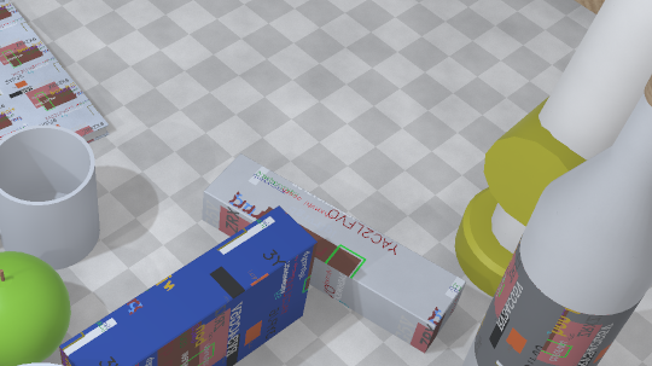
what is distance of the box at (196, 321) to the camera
I'd say 61.3 cm.

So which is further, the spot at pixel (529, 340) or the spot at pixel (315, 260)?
The spot at pixel (315, 260) is more distant.

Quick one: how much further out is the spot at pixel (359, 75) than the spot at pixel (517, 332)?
Estimated 27.8 cm.

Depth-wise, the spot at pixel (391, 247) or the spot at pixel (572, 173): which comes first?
It's the spot at pixel (572, 173).

